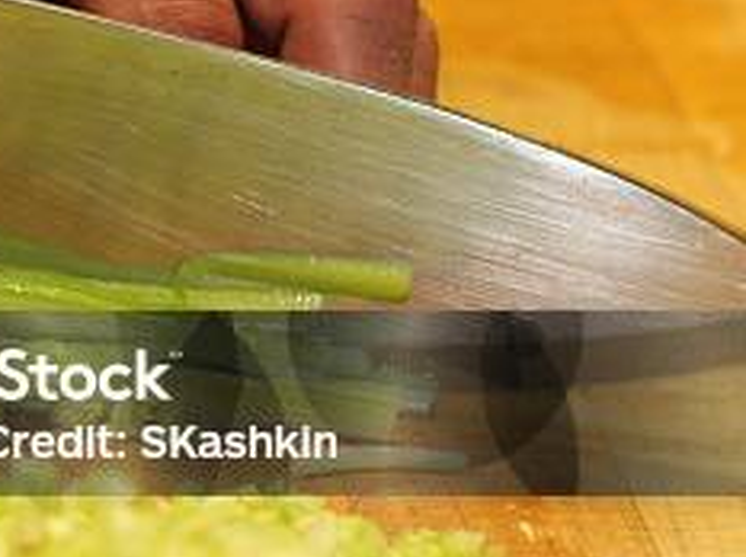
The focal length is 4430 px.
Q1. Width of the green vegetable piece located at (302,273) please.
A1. 0.3 inches

